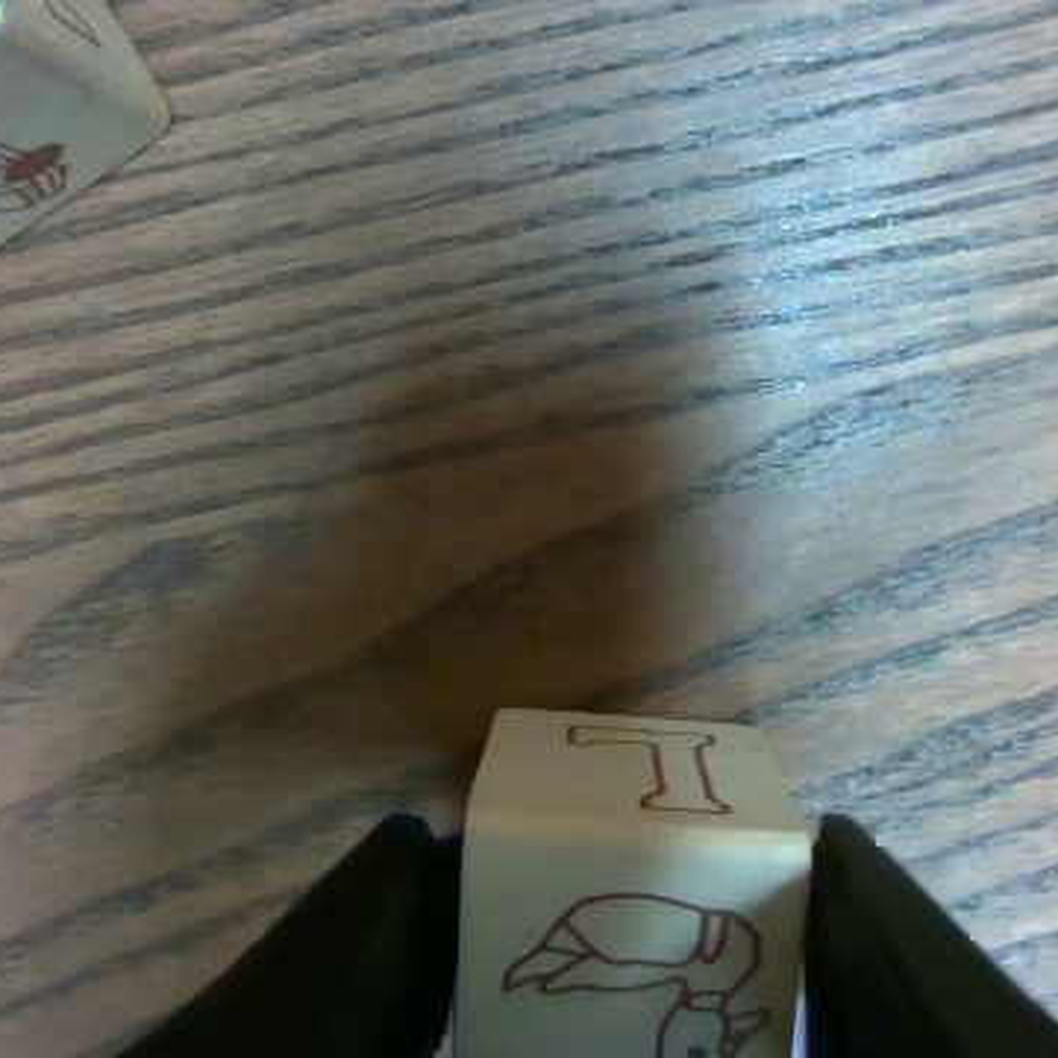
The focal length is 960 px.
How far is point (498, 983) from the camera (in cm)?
8.0
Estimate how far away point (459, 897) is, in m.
0.087
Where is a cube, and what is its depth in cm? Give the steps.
Position in the image: (636, 836)
Edge pixels: (461, 882), (805, 897)
Size in pixels = √((805 − 461)² + (897 − 882)²) = 344 px
Actual size ≈ 2.9 cm
Distance = focal length × actual size / size in pixels = 960 × 2.9 / 344 = 8.1 cm
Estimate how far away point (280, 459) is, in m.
0.108
